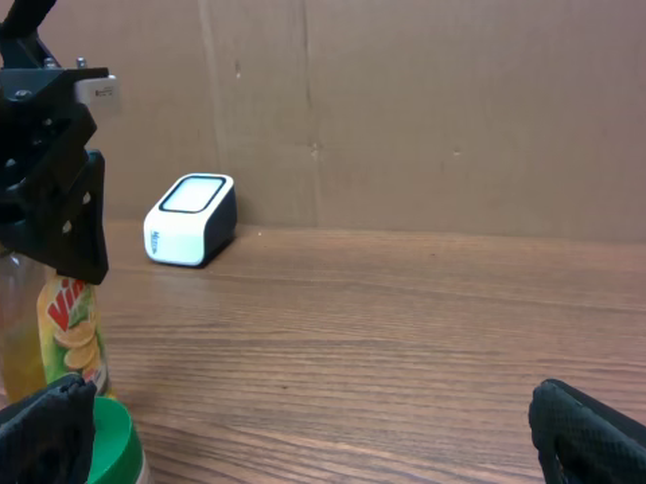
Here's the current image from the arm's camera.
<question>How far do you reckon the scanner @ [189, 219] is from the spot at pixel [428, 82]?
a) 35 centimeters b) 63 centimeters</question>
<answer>a)</answer>
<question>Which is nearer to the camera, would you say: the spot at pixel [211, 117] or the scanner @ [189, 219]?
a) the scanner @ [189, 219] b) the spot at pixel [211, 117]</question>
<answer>a)</answer>
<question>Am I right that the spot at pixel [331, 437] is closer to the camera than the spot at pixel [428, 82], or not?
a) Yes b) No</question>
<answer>a)</answer>
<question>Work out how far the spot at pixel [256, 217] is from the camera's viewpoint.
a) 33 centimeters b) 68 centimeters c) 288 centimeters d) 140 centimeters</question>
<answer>b)</answer>
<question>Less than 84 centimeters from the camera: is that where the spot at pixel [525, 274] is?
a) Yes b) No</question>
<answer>a)</answer>
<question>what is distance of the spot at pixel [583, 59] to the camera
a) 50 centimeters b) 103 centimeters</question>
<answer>a)</answer>
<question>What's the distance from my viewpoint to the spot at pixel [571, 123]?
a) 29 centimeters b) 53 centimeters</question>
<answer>b)</answer>
